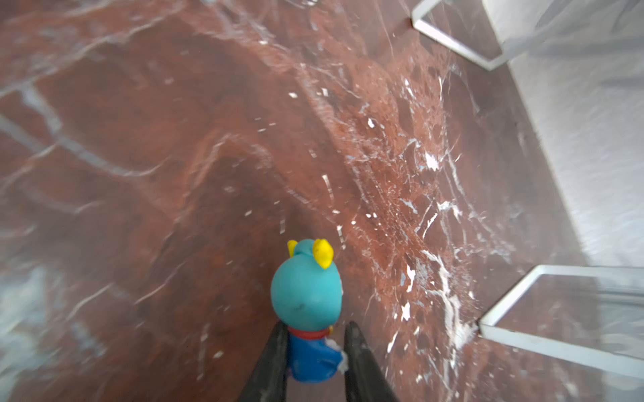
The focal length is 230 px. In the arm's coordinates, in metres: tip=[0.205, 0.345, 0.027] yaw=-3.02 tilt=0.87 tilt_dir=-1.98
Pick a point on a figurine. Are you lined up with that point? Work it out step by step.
Figurine: pixel (307, 283)
Where the gripper would land if it went straight down: (311, 331)
Offset right in the image ≈ -0.012 m
Offset up in the image ≈ 0.019 m
Image right, in the arm's axes = (cos(yaw), sin(yaw)) = (cos(-3.02), sin(-3.02)) = (-0.993, -0.121)
Image up, in the arm's axes = (-sin(yaw), cos(yaw)) = (0.121, -0.993)
Move = offset right × image right + offset up × image up = -0.012 × (-0.993, -0.121) + 0.019 × (0.121, -0.993) = (0.014, -0.017) m
Target = tip + move = (0.205, 0.345) + (0.014, -0.017) = (0.219, 0.328) m
Distance to move = √(0.014² + (-0.017)²) = 0.022 m
Lined up (within 0.02 m)? 0.022 ≥ 0.02, so no
